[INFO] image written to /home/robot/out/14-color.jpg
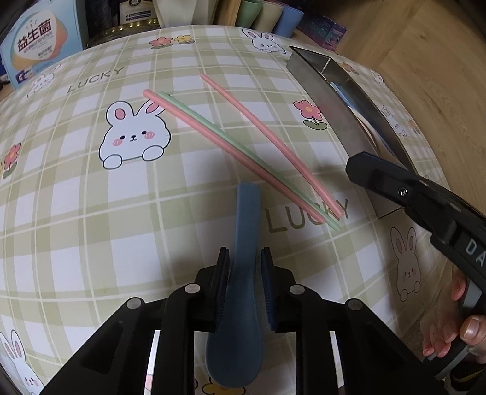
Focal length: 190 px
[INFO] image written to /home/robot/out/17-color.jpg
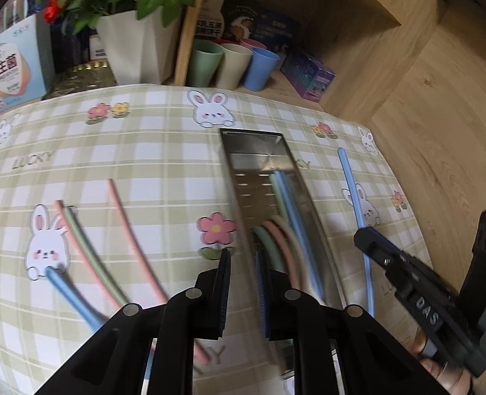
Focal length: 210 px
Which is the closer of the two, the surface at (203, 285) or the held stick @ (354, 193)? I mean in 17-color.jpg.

I'd say the surface at (203, 285).

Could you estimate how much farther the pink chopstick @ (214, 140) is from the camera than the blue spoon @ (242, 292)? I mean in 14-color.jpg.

By about 0.064 metres.

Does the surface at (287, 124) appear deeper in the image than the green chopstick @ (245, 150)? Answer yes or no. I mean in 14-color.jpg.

yes

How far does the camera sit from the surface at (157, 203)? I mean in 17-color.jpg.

That's 0.217 metres.

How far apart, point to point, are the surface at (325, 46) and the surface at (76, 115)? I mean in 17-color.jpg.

About 0.677 metres.

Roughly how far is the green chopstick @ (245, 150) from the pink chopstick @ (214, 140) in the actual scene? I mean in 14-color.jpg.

The distance is about 0.029 metres.

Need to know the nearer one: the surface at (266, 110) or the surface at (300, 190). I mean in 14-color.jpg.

The surface at (300, 190) is the nearer one.

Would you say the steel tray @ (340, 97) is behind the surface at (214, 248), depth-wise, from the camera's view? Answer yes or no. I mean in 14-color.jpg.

yes

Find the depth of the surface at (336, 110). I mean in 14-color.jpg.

It's 0.200 metres away.

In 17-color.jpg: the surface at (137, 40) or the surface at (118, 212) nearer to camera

The closer one is the surface at (118, 212).

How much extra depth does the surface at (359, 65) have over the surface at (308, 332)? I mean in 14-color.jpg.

About 0.370 metres further away.

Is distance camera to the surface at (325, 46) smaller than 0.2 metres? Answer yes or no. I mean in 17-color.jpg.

no

